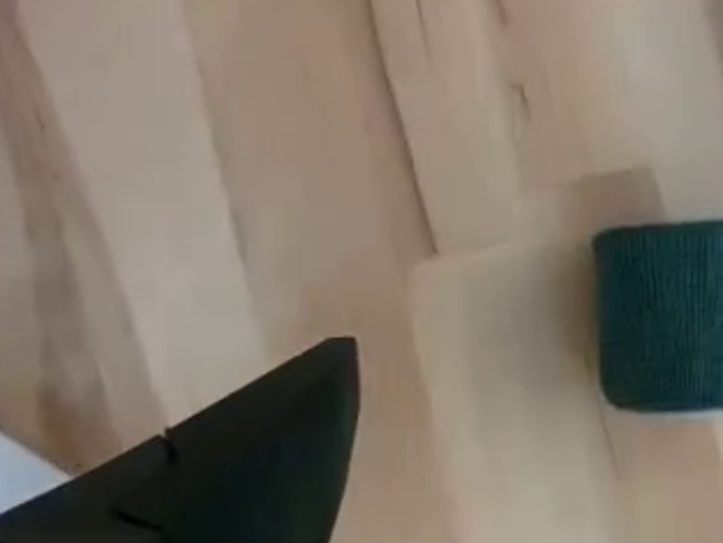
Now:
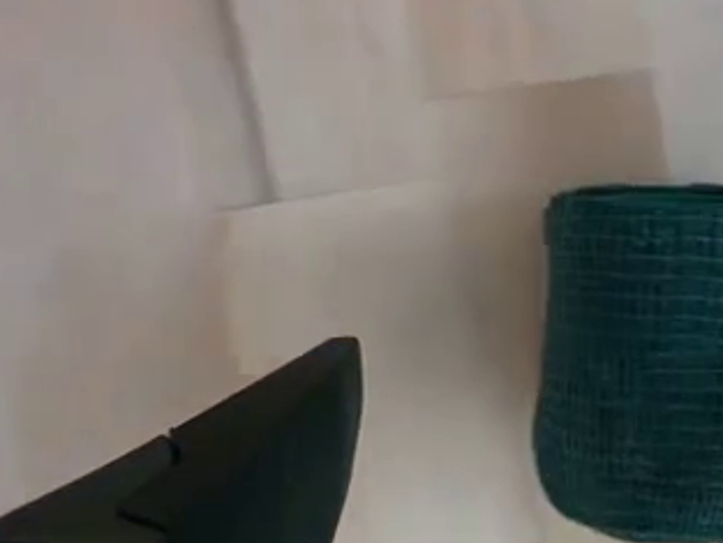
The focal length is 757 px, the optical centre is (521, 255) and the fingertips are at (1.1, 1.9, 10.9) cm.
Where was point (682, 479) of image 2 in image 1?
[679, 369]
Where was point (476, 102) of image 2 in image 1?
[554, 190]
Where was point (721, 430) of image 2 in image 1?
[698, 338]
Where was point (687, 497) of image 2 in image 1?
[683, 380]
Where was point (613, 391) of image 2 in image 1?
[636, 329]
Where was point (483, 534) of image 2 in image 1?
[573, 444]
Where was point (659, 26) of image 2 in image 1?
[654, 138]
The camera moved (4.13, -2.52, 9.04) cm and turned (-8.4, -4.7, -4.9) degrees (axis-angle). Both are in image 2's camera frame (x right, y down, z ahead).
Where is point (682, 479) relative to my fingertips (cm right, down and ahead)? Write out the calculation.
Match in image 1: (679, 369)
Lens distortion: small
With the camera's turn undone = (679, 369) rotated by (8.4, 4.7, 4.9) degrees = (737, 274)
Shift in y = 274 - 479 = -205 px
Pixels from centre = 274 - 255 = 19 px
Depth = (focal length · move down - pixels from centre · move ahead) / shift = (757 · (-2.52) - 19 · 9.04) / (-205) = (-1907.64 - 171.76) / (-205) = -2079.4 / (-205) = 10.1 cm
Right of the camera = (x - centre x) · depth / focal length = (682 - 521) · 10.1 / 757 = 2.1 cm
Down from the camera = (y - centre y) · depth / focal length = (479 - 255) · 10.1 / 757 = 3.0 cm
From the fingertips = (right, down, depth) - fingertips = (2.1, 3.0, 10.1) - (1.1, 1.9, 10.9) = (1.0, 1.1, -0.8) cm
Is that point where the fingertips would close? yes
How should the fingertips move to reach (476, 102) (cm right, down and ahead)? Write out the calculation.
Match in image 1: (554, 190)
Lens distortion: small
With the camera's turn undone = (554, 190) rotated by (8.4, 4.7, 4.9) degrees = (629, 81)
Shift in x = 629 - 476 = 153 px
Pixels from centre = 629 - 521 = 108 px
Depth = (focal length · move right - pixels from centre · move ahead) / shift = (757 · 4.13 - 108 · 9.04) / 153 = (3126.41 - 976.32) / 153 = 2150.09 / 153 = 14.1 cm
Right of the camera = (x - centre x) · depth / focal length = (476 - 521) · 14.1 / 757 = -0.8 cm
Down from the camera = (y - centre y) · depth / focal length = (102 - 255) · 14.1 / 757 = -2.8 cm
From the fingertips = (right, down, depth) - fingertips = (-0.8, -2.8, 14.1) - (1.1, 1.9, 10.9) = (-1.9, -4.7, 3.2) cm
Is that point where the fingertips would close? no
